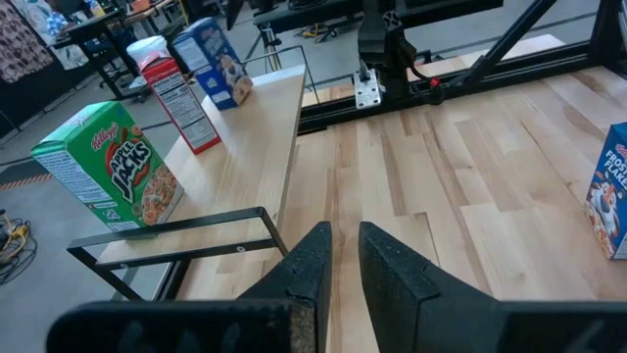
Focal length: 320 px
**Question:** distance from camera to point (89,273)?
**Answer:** 184.7 centimetres.

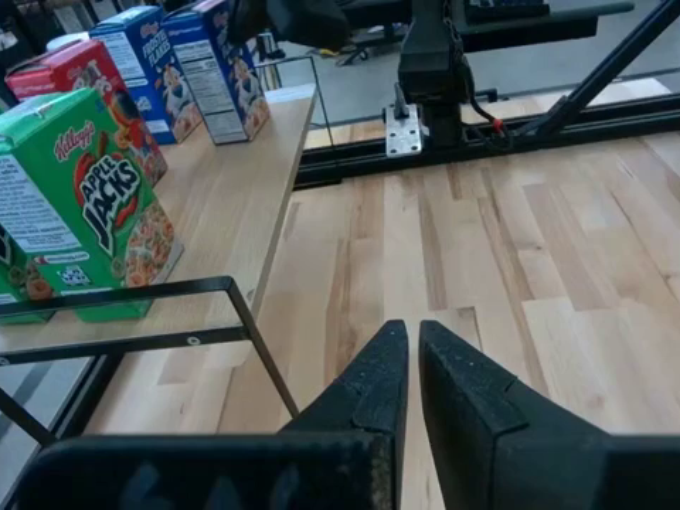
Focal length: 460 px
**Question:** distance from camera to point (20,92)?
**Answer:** 34.8 centimetres.

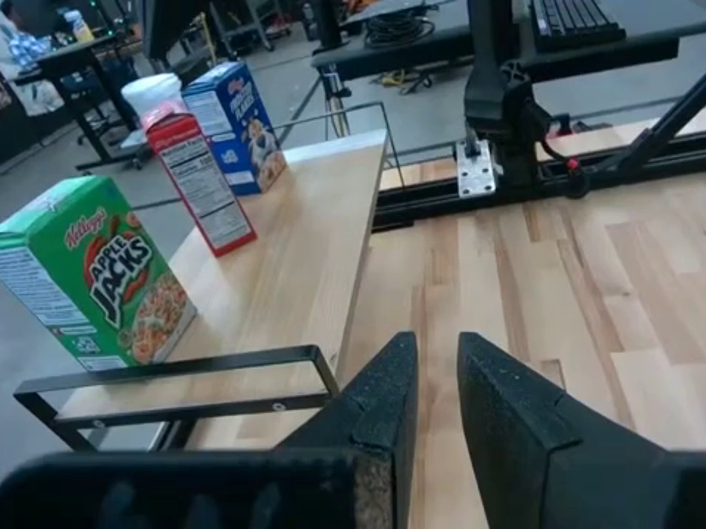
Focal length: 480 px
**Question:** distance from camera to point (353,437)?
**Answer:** 6.1 centimetres.

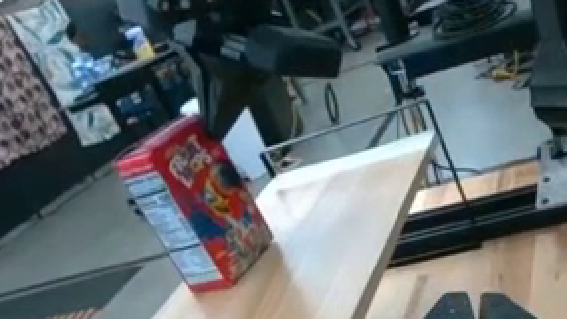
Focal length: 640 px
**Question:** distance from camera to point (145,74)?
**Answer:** 434.9 centimetres.

